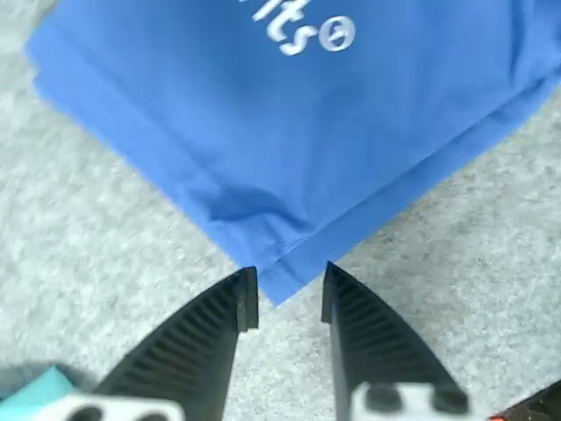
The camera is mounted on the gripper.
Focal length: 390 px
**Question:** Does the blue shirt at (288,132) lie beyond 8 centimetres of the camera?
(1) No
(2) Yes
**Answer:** 2

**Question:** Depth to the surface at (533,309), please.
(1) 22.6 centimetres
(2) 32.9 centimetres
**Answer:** 1

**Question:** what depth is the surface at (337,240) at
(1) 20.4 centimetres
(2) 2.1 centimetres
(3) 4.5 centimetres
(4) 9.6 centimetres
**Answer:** 1

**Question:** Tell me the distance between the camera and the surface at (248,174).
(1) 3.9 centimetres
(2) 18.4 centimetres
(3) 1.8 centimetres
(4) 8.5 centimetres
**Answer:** 2

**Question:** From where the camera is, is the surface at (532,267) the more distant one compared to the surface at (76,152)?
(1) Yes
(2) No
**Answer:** 1

